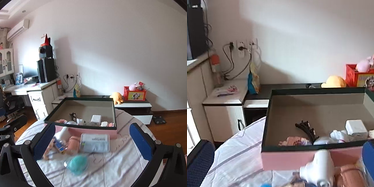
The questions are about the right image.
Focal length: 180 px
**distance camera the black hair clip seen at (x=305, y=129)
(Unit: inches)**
15.6 inches

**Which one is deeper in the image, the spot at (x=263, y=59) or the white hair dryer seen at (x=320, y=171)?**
The spot at (x=263, y=59)

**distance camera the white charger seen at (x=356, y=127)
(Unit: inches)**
14.4 inches

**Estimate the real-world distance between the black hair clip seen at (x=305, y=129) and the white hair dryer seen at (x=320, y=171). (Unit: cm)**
15.0 centimetres

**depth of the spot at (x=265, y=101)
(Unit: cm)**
123.9 centimetres

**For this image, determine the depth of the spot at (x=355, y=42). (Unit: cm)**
135.0 centimetres

